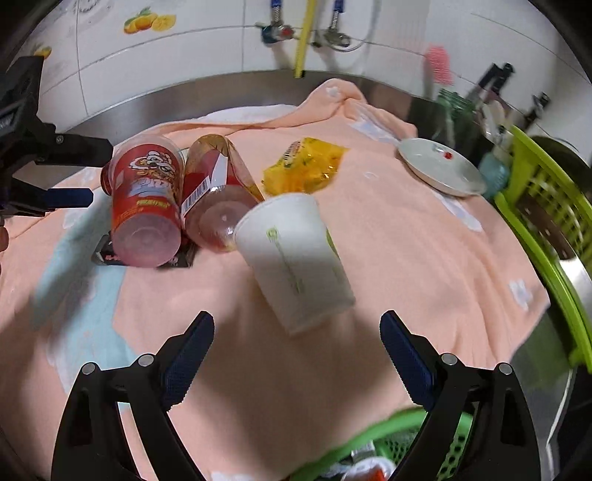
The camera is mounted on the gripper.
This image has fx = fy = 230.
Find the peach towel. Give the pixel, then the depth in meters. (389, 259), 0.21 m
